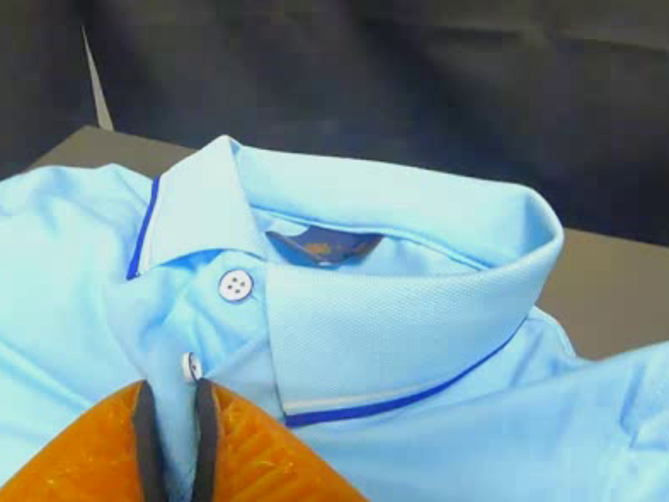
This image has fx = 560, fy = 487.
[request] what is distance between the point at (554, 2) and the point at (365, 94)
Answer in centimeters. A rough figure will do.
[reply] approximately 28 cm
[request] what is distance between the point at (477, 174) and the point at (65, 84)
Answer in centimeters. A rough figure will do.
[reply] approximately 55 cm
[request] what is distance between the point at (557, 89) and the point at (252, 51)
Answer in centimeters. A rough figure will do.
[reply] approximately 39 cm
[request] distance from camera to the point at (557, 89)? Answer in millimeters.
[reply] approximately 596 mm
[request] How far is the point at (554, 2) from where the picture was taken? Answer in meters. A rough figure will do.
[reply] approximately 0.53 m
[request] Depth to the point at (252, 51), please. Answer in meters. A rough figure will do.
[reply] approximately 0.67 m
